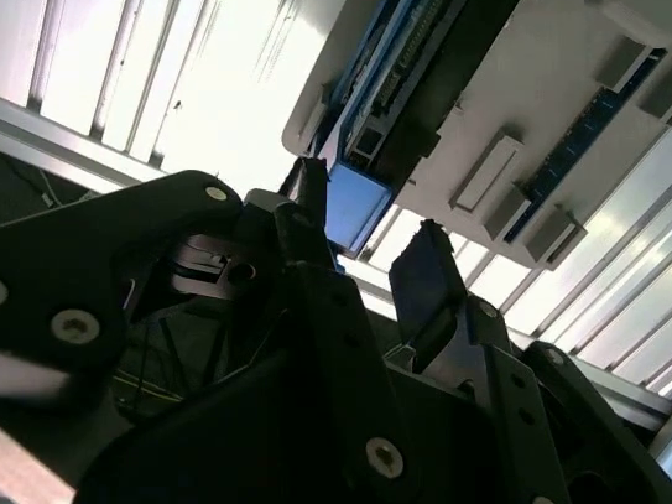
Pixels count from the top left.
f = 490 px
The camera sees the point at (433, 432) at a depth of 8 cm.
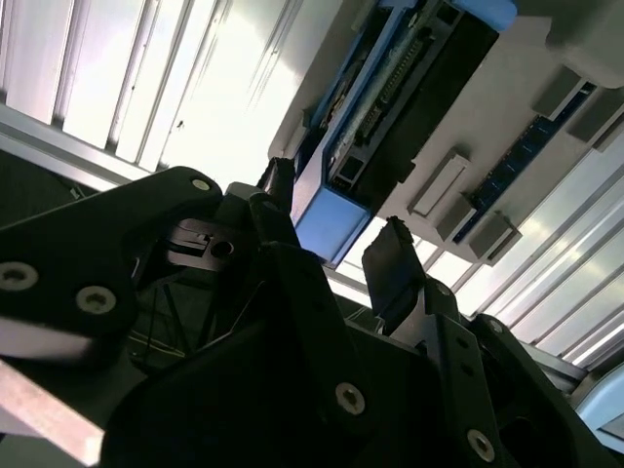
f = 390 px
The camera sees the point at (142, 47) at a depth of 26 cm.
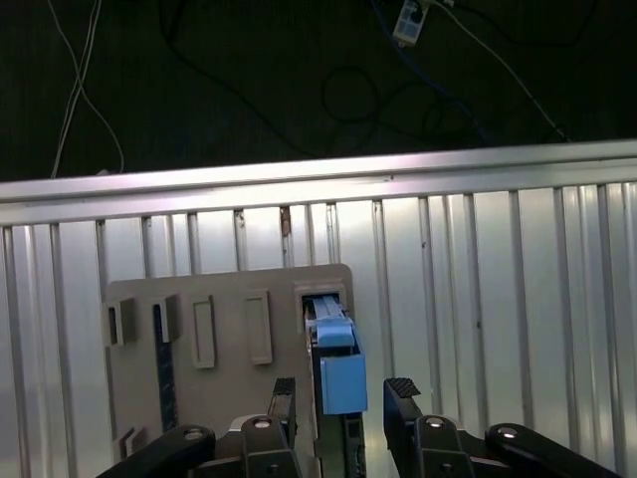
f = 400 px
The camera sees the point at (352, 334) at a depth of 18 cm.
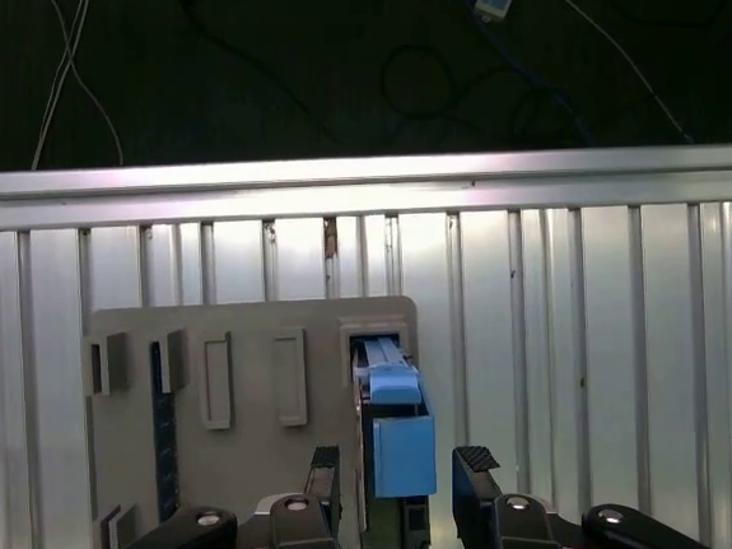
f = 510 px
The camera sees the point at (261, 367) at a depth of 32 cm.
